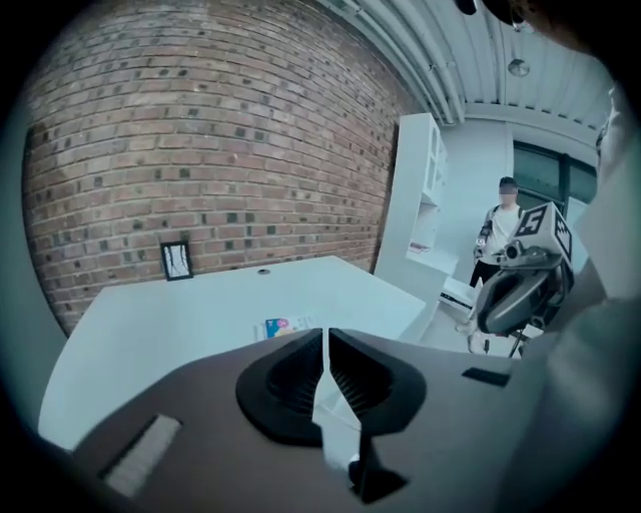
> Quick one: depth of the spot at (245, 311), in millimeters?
Somewhere near 408 millimeters.
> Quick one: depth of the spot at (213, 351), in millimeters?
Somewhere near 264 millimeters.
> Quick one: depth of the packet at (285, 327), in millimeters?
Somewhere near 355 millimeters.
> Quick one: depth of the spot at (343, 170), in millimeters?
Somewhere near 845 millimeters.
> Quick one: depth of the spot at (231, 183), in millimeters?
Somewhere near 520 millimeters.
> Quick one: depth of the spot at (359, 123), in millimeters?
Somewhere near 787 millimeters.
